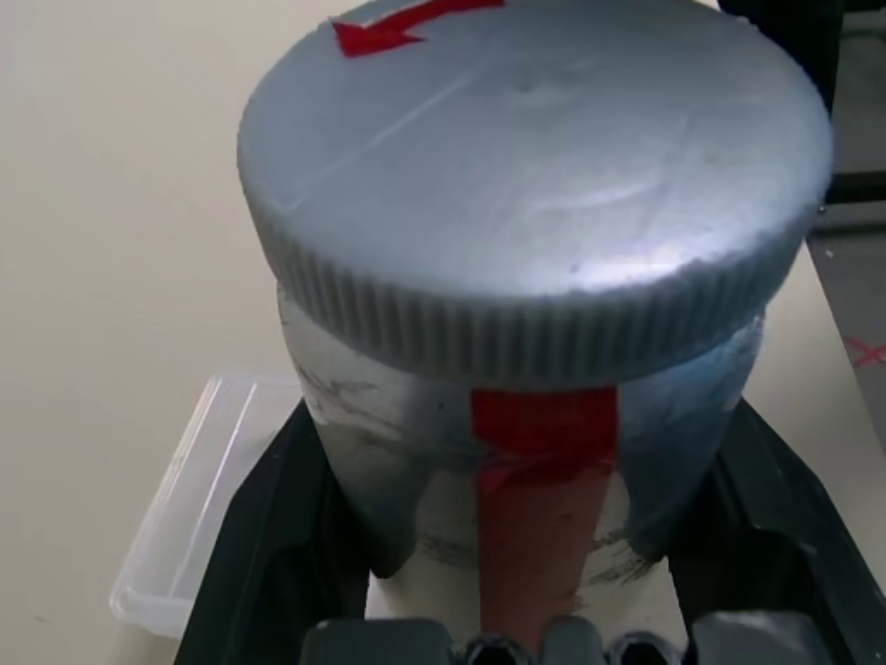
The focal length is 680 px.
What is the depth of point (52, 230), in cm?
36.5
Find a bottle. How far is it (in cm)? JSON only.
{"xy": [536, 453], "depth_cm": 6.4}
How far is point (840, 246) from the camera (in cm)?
128.6
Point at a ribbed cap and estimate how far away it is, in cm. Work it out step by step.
Pixel: (536, 159)
Opposite edges: (242, 181), (826, 181)
Apparent size = 826 - 242 = 584 px
Actual size ~ 5.1 cm
Depth = focal length * actual size / apparent size = 680 * 5.1 / 584 = 5.9 cm
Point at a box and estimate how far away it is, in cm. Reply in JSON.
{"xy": [201, 522], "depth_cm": 23.3}
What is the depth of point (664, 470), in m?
0.07
